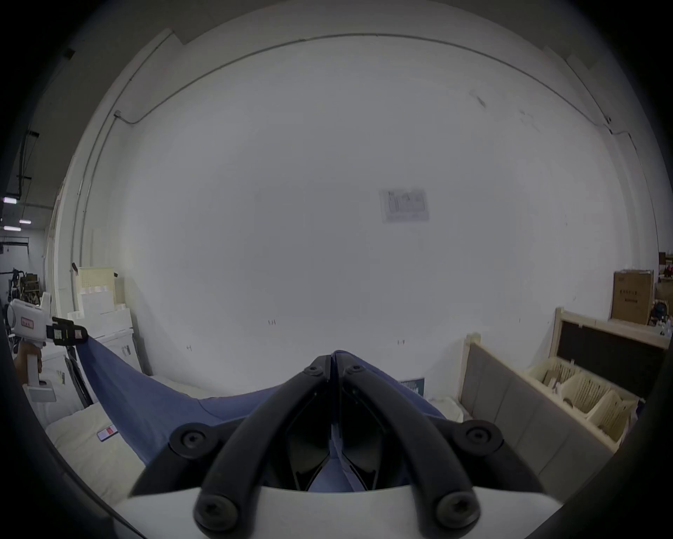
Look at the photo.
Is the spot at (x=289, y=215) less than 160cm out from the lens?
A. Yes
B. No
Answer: A
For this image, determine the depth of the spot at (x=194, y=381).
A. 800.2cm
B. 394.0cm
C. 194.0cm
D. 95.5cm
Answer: D
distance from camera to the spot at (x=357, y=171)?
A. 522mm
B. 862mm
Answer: B
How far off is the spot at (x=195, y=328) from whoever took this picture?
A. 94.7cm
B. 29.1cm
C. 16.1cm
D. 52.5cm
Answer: A
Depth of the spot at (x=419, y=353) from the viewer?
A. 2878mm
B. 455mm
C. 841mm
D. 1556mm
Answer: C
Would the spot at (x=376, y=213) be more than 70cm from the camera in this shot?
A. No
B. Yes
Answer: B
